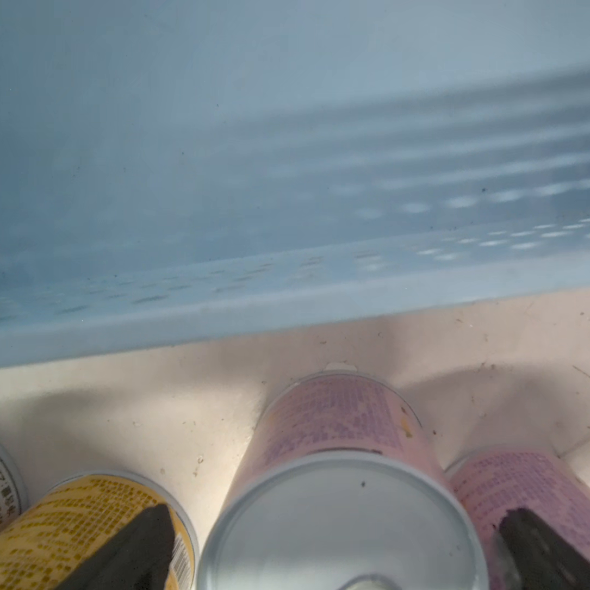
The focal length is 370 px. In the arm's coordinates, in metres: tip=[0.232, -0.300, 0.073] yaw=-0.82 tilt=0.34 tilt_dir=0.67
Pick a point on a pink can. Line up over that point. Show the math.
Pink can: at (342, 543)
Going straight down, the gripper lands at: (341, 529)
Gap right in the picture ≈ 0.001 m
Gap up in the picture ≈ -0.002 m
Picture right, in the arm's axes = (cos(yaw), sin(yaw)) = (cos(-0.82), sin(-0.82)) = (0.682, -0.731)
Picture up, in the arm's axes = (-sin(yaw), cos(yaw)) = (0.731, 0.682)
Move = gap right · picture right + gap up · picture up = 0.001 · (0.682, -0.731) + (-0.002) · (0.731, 0.682) = (-0.001, -0.002) m
Target = tip + move = (0.232, -0.300) + (-0.001, -0.002) = (0.231, -0.302) m
Distance to move = √((-0.001)² + (-0.002)²) = 0.002 m
Already lined up (within 0.02 m)? 0.002 < 0.02, so yes
